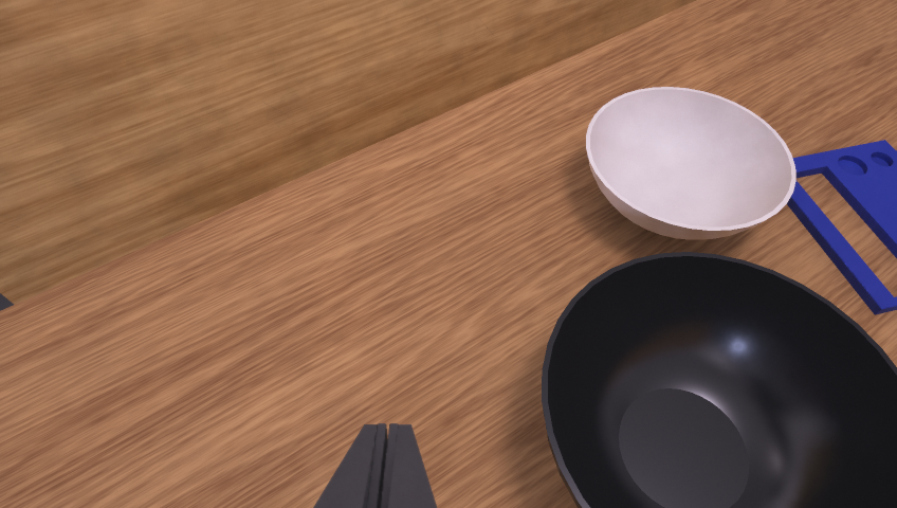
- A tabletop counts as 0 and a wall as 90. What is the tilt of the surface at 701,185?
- 4 degrees.
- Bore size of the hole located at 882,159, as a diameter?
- 17 millimeters.
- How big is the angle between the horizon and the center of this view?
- 54 degrees.
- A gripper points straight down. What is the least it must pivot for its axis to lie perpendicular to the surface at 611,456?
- 16 degrees.
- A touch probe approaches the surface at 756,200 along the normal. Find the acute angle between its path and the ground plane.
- 35 degrees.
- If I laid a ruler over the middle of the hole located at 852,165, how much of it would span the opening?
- 22 millimeters.
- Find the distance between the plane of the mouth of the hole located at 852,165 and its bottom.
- 5 millimeters.
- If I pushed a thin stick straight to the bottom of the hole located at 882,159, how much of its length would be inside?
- 6 millimeters.
